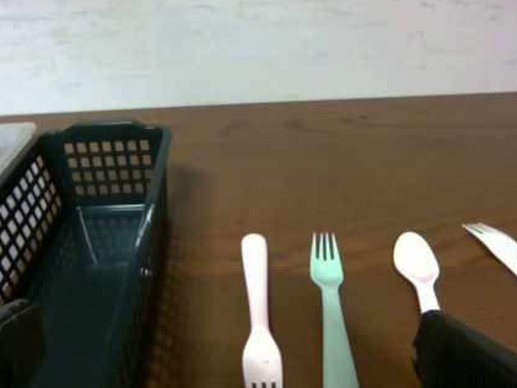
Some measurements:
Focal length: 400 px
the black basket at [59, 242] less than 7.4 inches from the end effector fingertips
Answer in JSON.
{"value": false}

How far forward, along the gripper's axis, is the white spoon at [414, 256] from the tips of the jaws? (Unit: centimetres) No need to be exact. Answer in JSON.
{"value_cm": 20}

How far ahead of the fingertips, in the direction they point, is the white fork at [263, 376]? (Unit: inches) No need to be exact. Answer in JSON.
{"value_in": 4}

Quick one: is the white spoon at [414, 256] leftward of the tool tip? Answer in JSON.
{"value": false}

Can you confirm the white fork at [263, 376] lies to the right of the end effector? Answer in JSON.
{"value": true}

